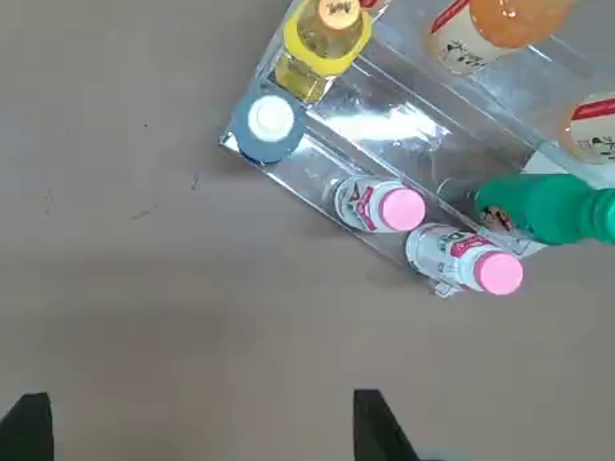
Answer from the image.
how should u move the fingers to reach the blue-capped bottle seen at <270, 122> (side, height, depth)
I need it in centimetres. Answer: Right 3.8 centimeters, up 9.9 centimeters and forward 30.5 centimeters.
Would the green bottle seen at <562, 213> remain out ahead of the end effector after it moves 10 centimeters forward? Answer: Yep.
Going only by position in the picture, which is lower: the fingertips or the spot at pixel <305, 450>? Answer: The spot at pixel <305, 450>.
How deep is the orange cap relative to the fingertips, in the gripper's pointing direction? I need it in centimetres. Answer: 21.8 centimeters.
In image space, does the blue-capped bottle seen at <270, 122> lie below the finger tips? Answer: Nope.
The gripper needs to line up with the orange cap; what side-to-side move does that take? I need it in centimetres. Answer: Right 7.9 centimeters.
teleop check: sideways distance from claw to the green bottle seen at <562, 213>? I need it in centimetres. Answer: Right 27.8 centimeters.
